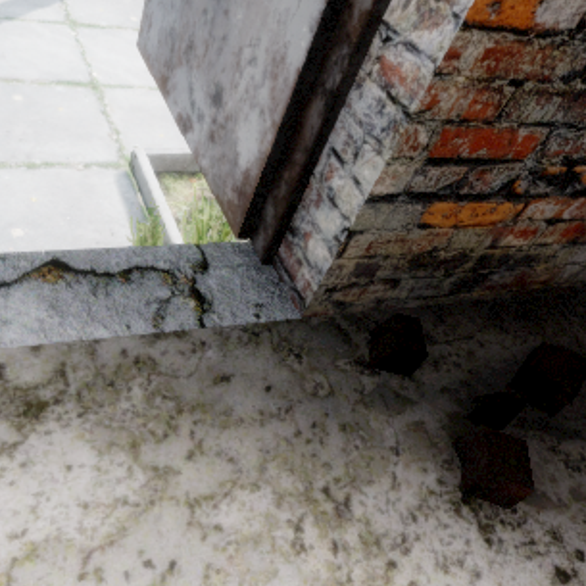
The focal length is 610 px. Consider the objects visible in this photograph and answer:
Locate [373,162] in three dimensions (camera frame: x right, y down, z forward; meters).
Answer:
(0.16, -0.28, 1.36)

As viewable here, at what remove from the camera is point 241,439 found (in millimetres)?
1328

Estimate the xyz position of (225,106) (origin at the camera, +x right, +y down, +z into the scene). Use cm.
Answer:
(-21, -55, 178)

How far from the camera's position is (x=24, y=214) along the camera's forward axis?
322 cm

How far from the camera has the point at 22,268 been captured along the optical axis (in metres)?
1.43

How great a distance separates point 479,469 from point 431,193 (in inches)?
24.3

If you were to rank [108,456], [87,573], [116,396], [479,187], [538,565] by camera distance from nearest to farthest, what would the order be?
[87,573], [108,456], [116,396], [538,565], [479,187]

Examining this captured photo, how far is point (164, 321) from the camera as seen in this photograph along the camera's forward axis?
147 centimetres

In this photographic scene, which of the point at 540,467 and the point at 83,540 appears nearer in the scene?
the point at 83,540

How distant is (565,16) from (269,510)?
109 centimetres

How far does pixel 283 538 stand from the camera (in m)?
1.21

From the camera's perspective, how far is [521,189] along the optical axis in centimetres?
162

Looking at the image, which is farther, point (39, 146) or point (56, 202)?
point (39, 146)

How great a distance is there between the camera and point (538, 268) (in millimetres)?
1972

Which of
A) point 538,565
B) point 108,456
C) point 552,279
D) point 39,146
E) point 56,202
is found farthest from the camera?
point 39,146

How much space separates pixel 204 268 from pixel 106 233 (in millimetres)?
1898

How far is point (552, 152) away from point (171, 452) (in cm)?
110

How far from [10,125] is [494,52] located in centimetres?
339

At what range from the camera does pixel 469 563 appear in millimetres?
1334

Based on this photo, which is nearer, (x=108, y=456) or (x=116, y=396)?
(x=108, y=456)

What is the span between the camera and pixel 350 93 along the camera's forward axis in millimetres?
1409

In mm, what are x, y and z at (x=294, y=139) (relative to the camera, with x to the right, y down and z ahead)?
(-7, -386, 1558)

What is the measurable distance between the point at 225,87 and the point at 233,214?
1.21 ft
